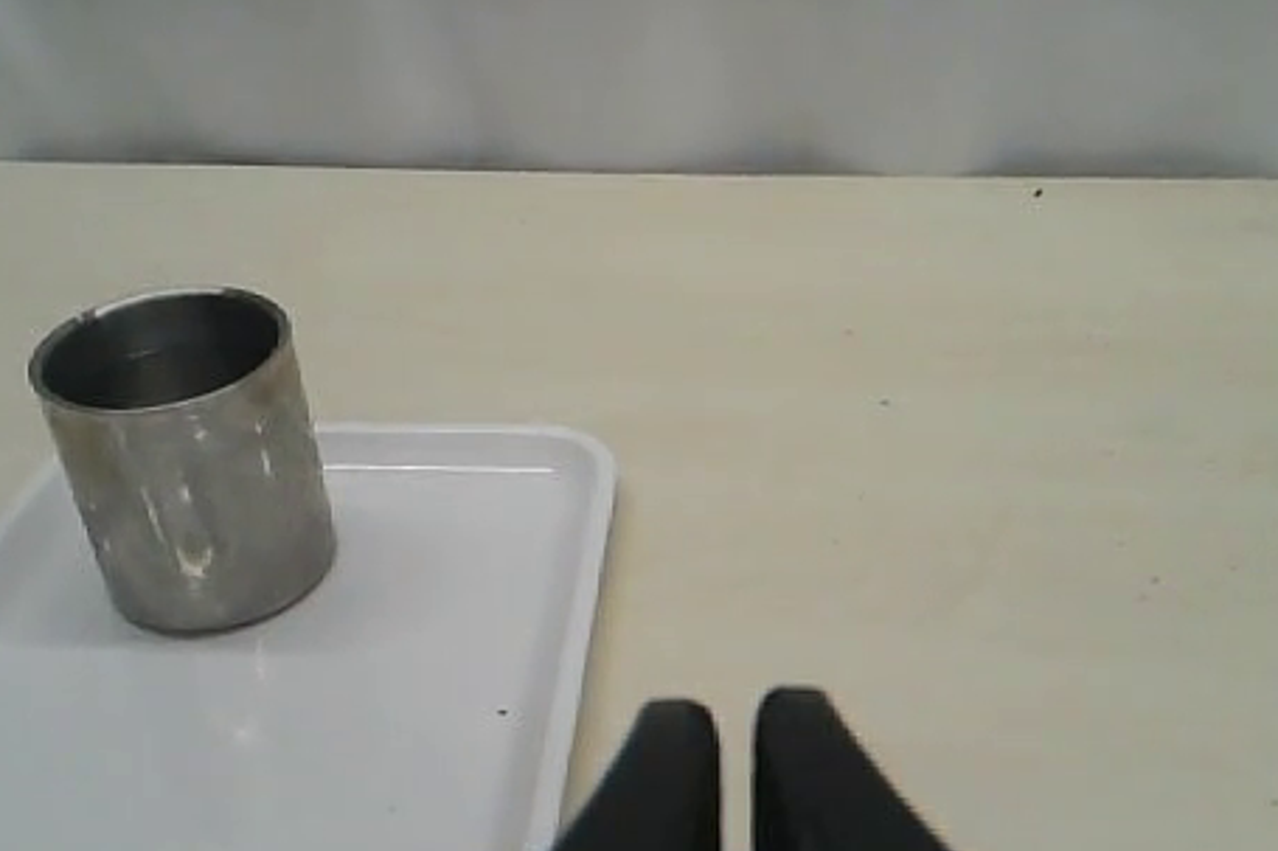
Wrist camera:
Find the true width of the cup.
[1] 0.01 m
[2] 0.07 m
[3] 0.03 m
2
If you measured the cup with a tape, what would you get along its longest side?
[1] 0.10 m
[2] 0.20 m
1
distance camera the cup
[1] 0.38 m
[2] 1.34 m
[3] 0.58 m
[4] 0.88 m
1
